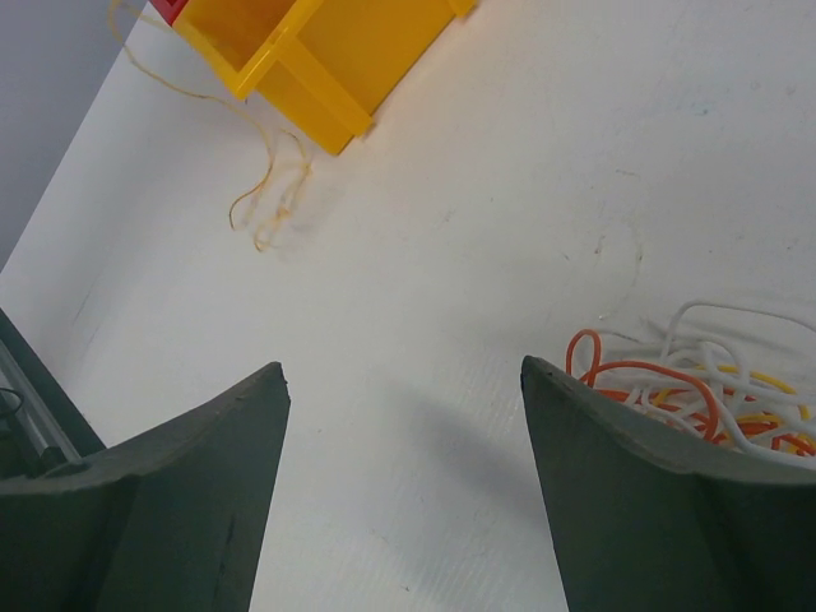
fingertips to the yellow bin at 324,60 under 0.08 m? nope
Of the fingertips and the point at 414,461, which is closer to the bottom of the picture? the point at 414,461
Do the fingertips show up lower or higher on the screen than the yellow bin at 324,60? lower
